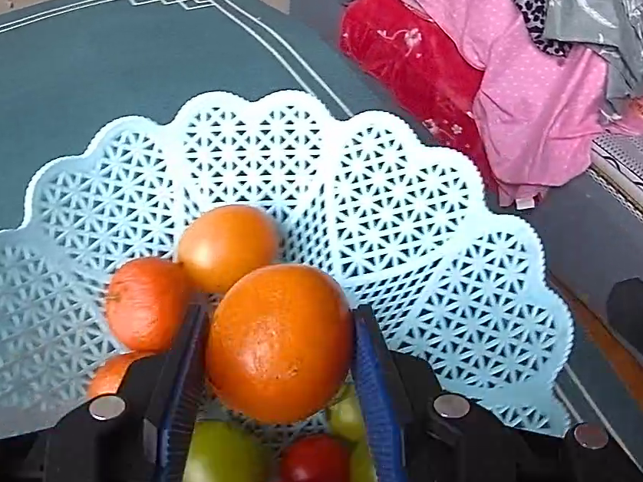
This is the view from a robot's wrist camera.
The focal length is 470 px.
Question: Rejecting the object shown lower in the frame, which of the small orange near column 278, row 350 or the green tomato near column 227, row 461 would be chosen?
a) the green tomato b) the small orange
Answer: b)

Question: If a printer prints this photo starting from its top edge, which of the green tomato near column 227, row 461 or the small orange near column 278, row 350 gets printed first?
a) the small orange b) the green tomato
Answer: a)

